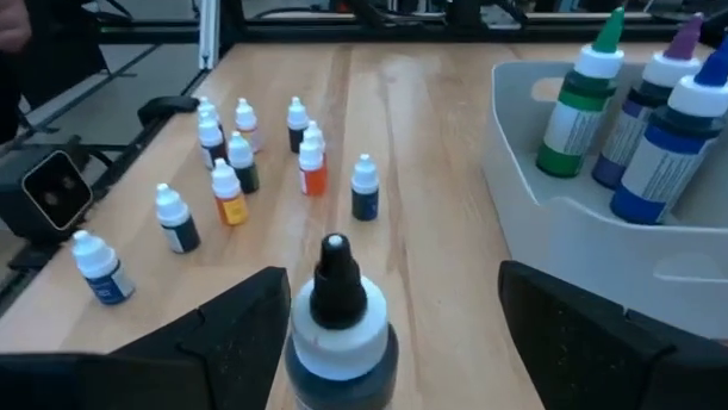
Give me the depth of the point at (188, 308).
I'd estimate 21.9 cm.
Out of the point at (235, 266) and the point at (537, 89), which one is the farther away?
That would be the point at (537, 89).
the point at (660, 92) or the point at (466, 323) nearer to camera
I'd say the point at (466, 323).
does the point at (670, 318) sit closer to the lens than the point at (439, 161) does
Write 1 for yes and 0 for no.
1
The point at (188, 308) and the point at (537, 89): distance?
About 30.1 cm apart.
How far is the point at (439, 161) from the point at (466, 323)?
~16.3 cm
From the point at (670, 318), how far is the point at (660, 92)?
About 14.7 cm, straight-line.
